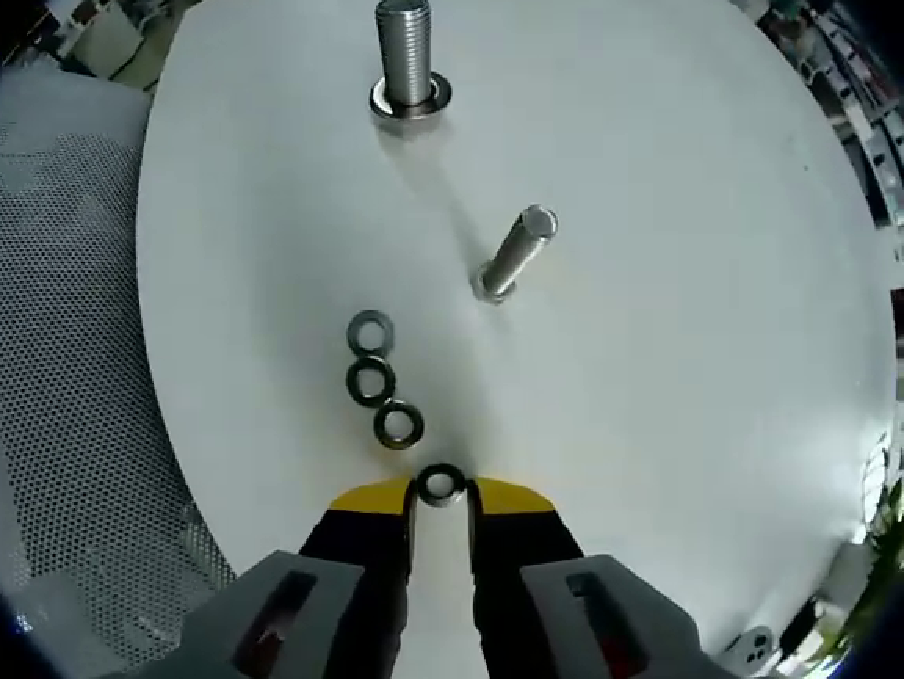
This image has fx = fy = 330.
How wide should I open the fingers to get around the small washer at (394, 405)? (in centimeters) ~2.0 cm.
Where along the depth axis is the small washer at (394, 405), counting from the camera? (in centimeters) ~12.3 cm.
